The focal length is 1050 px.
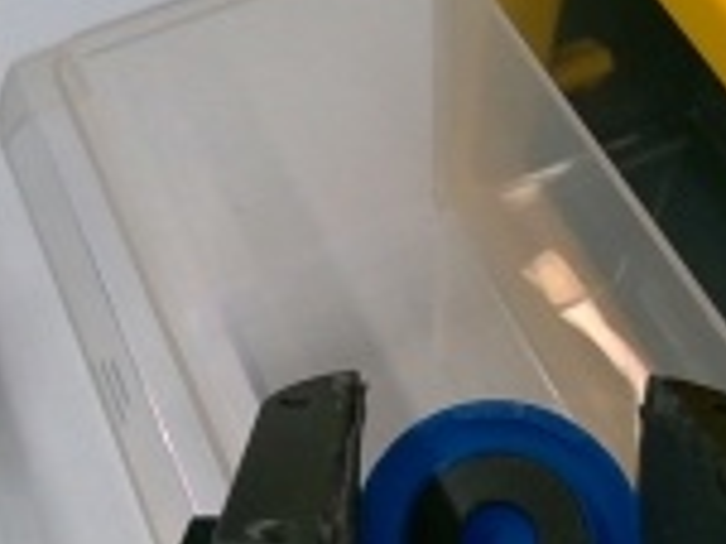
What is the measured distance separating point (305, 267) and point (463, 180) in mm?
55

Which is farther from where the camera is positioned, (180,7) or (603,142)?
(603,142)

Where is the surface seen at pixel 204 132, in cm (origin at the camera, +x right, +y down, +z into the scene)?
(-2.9, -2.5, 19.9)

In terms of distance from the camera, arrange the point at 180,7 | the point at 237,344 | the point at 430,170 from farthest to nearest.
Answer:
the point at 237,344, the point at 430,170, the point at 180,7

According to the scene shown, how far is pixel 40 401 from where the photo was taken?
0.250 metres

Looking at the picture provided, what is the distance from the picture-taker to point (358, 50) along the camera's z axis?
0.197 meters

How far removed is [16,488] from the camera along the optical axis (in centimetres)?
23.8

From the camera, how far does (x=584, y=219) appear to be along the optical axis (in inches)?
6.83

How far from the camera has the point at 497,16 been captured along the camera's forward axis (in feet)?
0.578

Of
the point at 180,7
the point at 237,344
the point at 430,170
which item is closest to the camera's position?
the point at 180,7

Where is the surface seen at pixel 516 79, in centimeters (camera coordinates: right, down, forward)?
(2.6, -3.2, 17.7)

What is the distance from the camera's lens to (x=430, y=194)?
0.240 metres

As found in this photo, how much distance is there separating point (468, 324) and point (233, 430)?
0.205 feet

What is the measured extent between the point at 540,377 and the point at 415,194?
0.170ft

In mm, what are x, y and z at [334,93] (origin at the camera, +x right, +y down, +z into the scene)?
(-5, -33, 202)

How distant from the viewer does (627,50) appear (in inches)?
9.12

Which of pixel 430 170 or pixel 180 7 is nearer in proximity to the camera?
pixel 180 7

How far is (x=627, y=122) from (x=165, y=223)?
111mm

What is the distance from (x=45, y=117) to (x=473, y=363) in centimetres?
12.5

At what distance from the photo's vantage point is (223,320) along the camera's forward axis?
10.27 inches

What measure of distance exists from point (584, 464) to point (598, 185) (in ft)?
0.272

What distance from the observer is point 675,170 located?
10.13 inches
